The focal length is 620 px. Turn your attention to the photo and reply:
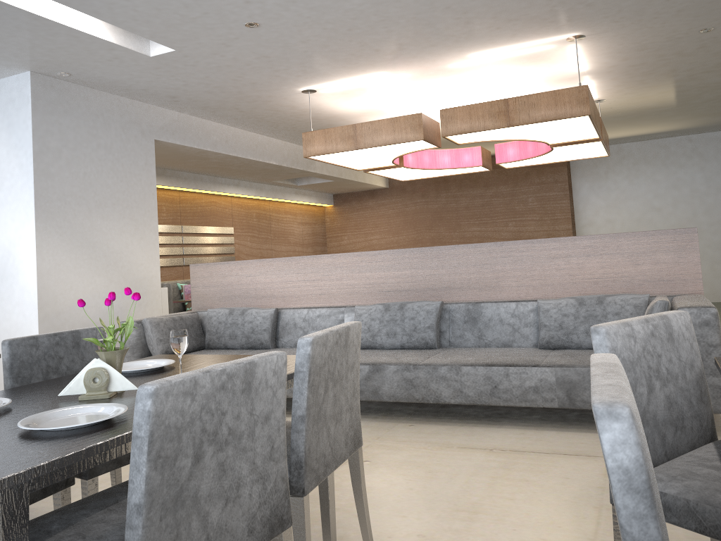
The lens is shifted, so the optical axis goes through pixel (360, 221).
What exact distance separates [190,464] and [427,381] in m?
2.50

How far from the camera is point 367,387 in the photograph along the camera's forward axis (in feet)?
11.8

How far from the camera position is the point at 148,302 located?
5.47 meters

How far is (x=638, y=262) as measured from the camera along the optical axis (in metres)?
3.77

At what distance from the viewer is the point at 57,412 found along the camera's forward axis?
54.9 inches

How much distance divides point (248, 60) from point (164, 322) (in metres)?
2.04

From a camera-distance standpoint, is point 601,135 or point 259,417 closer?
point 259,417

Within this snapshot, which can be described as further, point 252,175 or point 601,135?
point 252,175

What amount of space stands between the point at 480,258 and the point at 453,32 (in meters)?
1.60

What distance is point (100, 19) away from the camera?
377cm

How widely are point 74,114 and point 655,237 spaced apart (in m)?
4.32

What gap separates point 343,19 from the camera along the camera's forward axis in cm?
402

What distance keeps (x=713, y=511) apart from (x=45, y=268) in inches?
179

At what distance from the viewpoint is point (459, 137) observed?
5.13 m

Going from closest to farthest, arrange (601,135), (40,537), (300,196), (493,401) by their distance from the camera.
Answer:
(40,537)
(493,401)
(601,135)
(300,196)

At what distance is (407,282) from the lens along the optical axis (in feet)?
14.4

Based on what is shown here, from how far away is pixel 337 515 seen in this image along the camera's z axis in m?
2.32

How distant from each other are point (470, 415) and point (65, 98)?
12.6 feet

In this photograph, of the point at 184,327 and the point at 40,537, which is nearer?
the point at 40,537

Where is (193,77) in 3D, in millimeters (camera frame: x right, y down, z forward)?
(-1344, -1159, 5024)

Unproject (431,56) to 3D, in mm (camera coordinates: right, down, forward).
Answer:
(559, -1294, 4870)

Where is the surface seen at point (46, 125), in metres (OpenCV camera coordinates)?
(-2.37, -0.72, 4.69)

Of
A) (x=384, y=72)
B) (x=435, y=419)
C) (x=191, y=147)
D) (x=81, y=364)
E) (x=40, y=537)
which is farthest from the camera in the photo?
(x=191, y=147)
